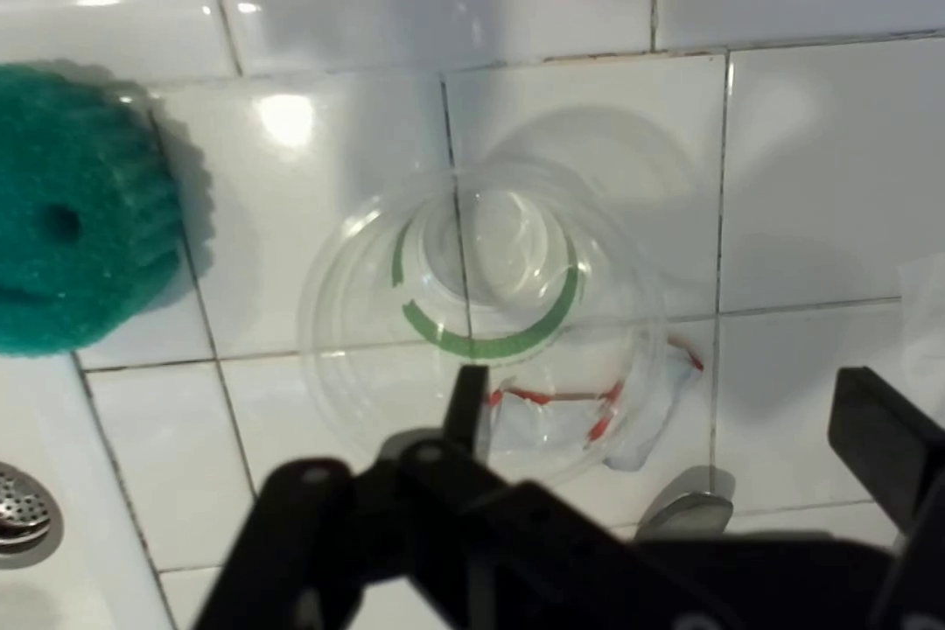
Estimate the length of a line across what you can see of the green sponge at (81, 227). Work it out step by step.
Real size ~ 9.2 cm
Endpoints: (81, 86), (81, 346)
Size in the image = 346 - 86 = 260 px
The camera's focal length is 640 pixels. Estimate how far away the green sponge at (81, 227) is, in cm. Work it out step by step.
Distance from the camera = focal length * real size / size in the image = 640 * 9.2 / 260 = 22.6 cm
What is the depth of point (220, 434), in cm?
29.5
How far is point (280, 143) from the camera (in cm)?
25.1
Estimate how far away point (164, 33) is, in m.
0.23
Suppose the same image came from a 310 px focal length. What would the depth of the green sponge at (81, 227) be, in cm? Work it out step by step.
Distance from the camera = focal length * real size / size in the image = 310 * 9.2 / 260 = 11.0 cm
